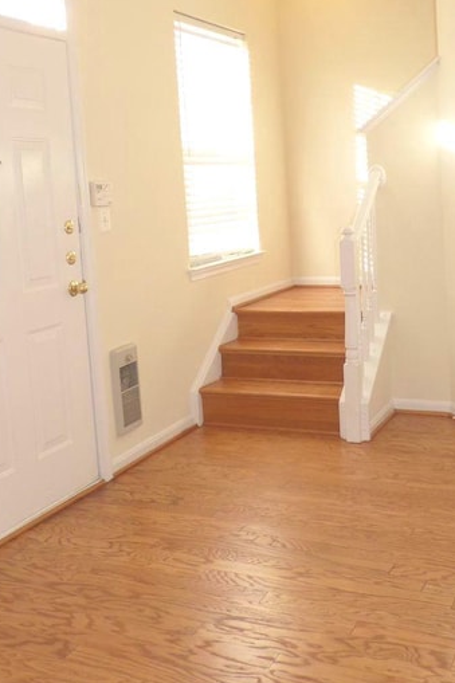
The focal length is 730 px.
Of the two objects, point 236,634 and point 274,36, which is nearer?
point 236,634

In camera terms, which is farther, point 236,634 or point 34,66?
point 34,66

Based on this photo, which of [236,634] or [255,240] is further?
[255,240]

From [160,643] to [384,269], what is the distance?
8.73 ft

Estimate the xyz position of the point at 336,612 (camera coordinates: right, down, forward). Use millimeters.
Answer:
(377, 911, 2588)

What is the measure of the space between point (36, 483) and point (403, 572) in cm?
169

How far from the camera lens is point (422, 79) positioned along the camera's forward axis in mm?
4067

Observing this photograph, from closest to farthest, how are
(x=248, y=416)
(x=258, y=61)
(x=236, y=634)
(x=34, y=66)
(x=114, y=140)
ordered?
(x=236, y=634), (x=34, y=66), (x=114, y=140), (x=248, y=416), (x=258, y=61)

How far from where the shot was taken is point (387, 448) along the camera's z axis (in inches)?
158

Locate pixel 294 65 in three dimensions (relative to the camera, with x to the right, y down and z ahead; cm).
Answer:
(55, -228, 577)

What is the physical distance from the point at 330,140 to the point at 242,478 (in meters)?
3.11

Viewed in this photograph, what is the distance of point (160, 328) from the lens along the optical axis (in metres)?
4.33

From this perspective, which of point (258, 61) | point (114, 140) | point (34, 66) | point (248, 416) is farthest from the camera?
point (258, 61)

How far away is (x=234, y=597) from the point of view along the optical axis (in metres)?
2.76

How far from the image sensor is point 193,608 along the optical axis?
8.91ft

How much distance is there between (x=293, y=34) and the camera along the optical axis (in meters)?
5.72

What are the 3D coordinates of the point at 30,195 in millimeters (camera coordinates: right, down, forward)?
(-881, -665, 3317)

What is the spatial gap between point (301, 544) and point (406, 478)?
795 millimetres

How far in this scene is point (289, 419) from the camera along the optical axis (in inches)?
176

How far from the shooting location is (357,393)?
4.15 metres

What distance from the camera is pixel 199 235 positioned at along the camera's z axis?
4.83 metres

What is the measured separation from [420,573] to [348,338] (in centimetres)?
160

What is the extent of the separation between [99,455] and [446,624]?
202 centimetres
